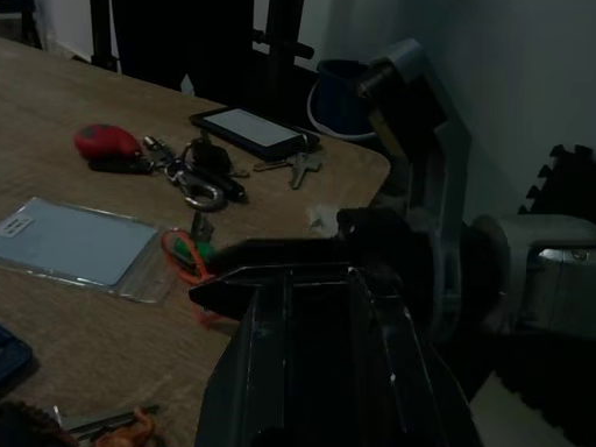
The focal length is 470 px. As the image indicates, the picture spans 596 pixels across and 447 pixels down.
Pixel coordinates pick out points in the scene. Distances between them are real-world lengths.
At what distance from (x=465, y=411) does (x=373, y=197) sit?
32.2 centimetres

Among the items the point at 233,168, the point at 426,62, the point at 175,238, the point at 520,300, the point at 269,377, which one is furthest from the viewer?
the point at 233,168

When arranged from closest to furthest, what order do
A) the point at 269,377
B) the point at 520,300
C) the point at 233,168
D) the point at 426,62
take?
the point at 269,377 < the point at 426,62 < the point at 520,300 < the point at 233,168

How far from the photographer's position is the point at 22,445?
160 mm

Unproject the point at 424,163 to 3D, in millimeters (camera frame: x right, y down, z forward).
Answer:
(54, -25, 202)

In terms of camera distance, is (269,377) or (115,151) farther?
(115,151)

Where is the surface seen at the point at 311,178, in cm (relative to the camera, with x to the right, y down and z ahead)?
(1.1, -3.8, 39.9)

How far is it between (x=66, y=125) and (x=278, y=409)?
42.4cm

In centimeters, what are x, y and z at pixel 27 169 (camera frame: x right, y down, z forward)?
(-20.2, -4.0, 34.5)

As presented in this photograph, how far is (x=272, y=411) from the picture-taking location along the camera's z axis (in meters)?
0.065

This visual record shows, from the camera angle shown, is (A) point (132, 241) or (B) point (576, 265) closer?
(B) point (576, 265)

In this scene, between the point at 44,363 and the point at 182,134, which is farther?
the point at 182,134

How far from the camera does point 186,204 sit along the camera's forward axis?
337 millimetres

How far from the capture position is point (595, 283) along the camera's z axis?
0.221 metres

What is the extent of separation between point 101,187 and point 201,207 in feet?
0.251

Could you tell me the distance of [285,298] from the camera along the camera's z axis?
3.48 inches

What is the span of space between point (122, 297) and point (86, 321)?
0.024m

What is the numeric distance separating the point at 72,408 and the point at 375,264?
0.458ft

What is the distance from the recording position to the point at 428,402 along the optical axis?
0.069m

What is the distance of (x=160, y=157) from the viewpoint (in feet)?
1.243

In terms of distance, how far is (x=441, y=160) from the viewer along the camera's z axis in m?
0.193

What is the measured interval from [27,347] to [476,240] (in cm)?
21.6

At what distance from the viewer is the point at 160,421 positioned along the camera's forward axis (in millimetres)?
187
